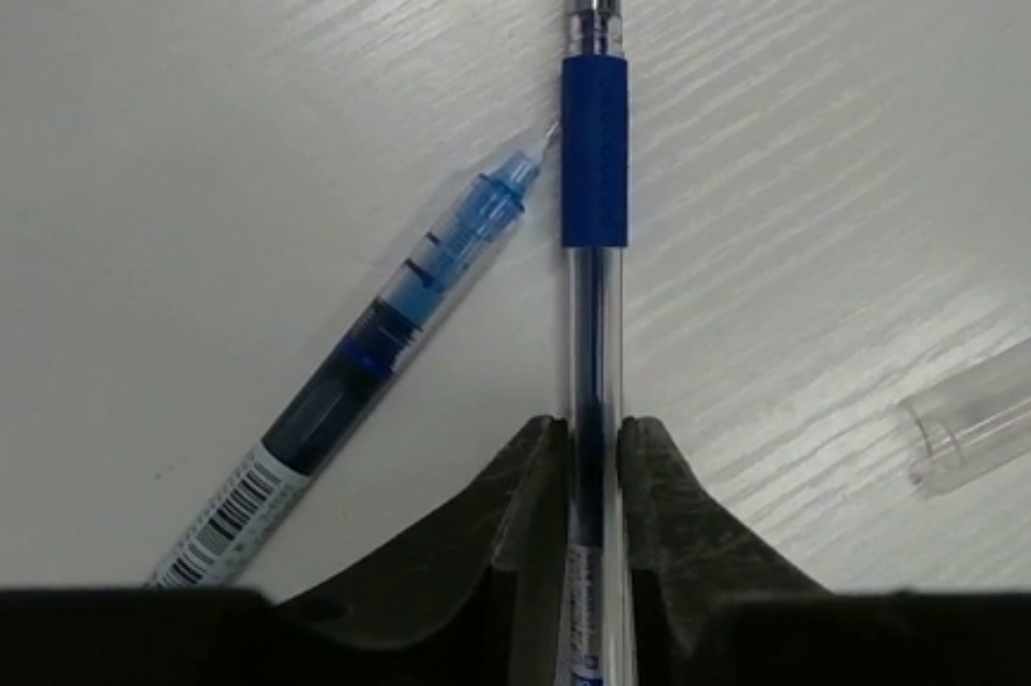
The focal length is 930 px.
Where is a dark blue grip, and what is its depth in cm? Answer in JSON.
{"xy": [592, 105], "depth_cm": 14.0}
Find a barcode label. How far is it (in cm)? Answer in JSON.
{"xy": [260, 490], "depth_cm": 13.7}
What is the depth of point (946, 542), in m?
0.165
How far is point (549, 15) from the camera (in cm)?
14.5
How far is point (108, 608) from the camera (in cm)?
3.4
